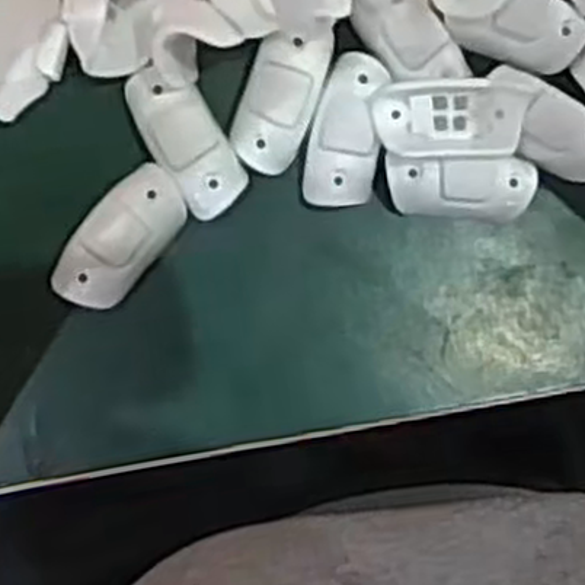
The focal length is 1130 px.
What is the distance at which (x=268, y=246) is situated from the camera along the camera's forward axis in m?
0.414

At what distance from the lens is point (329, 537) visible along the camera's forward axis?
32.7 cm

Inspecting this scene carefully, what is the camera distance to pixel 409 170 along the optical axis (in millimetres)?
393

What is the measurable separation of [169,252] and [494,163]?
0.118 metres

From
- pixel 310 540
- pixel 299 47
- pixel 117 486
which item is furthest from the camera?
pixel 117 486

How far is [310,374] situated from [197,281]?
54 mm

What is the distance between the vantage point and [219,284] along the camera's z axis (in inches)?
16.23

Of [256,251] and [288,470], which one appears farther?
[288,470]

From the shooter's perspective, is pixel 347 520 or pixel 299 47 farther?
pixel 299 47

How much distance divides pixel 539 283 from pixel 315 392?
0.304 ft

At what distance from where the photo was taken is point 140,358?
41.1 cm

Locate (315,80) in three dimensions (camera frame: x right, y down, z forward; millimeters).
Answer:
(8, -71, 387)

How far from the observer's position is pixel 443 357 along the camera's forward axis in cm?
41.9

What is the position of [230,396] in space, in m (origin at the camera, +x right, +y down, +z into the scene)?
(-0.022, 0.038, 0.416)

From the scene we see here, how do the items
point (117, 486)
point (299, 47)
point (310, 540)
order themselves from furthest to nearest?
1. point (117, 486)
2. point (299, 47)
3. point (310, 540)

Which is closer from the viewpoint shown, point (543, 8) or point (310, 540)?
point (310, 540)

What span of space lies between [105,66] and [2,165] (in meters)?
0.050

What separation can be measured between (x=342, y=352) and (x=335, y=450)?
0.728 ft

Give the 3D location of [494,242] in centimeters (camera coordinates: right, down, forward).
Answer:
(7.4, -1.9, 41.3)

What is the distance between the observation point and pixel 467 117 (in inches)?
15.16

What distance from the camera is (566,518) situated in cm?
31.8

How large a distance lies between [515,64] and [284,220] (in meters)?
0.099

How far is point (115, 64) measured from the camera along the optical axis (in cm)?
39.3
